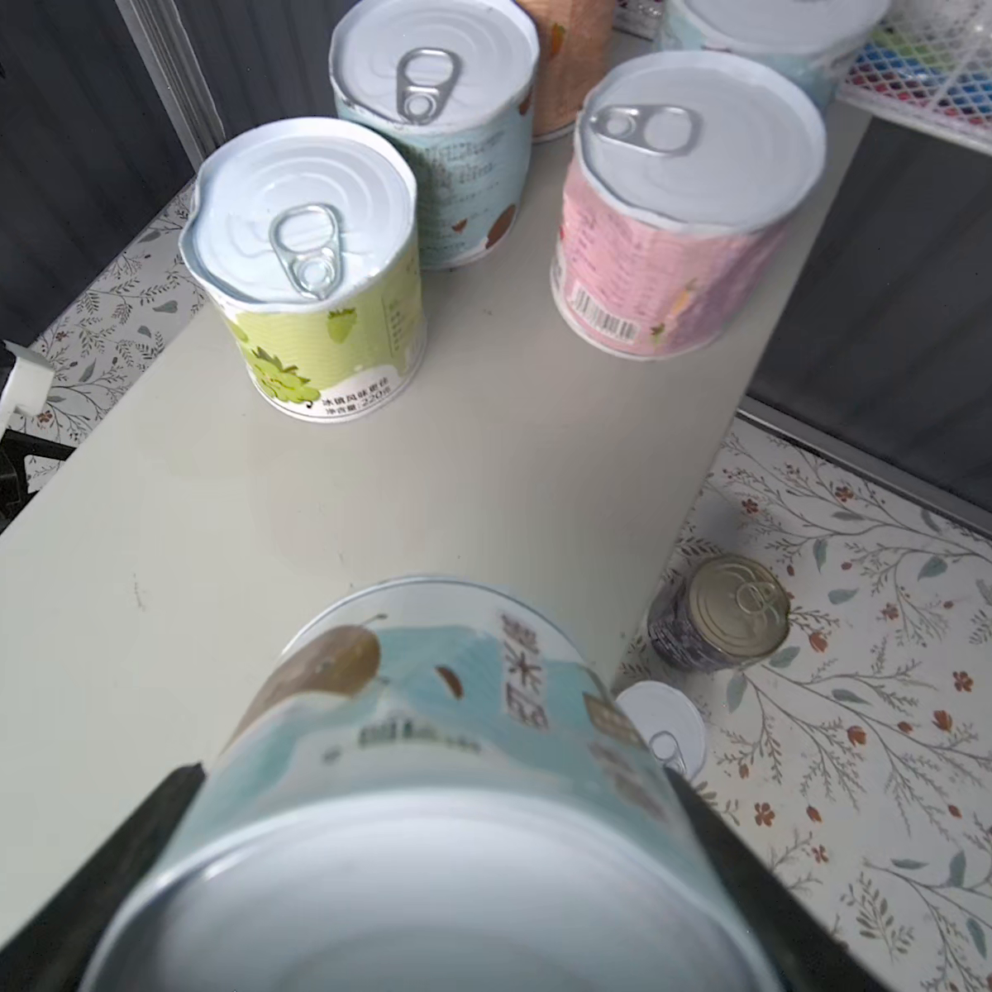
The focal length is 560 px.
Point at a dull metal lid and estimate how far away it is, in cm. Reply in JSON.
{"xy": [431, 64], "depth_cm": 18.8}
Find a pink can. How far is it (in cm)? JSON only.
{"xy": [696, 135], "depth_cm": 17.3}
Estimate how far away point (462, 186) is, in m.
0.201
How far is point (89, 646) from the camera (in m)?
0.186
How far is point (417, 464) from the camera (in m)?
0.204
